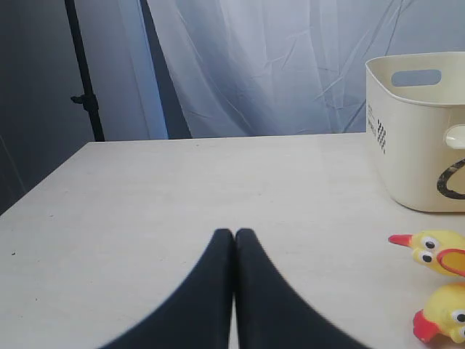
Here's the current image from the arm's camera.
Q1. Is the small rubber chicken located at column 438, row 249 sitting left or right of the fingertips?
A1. Right for the small rubber chicken located at column 438, row 249.

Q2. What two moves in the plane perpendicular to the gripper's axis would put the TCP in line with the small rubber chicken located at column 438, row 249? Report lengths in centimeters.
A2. It's 16.2cm to the right and 9.5cm down in the gripper's frame.

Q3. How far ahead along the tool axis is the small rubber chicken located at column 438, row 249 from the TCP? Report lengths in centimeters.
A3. Looks like 14.1cm.

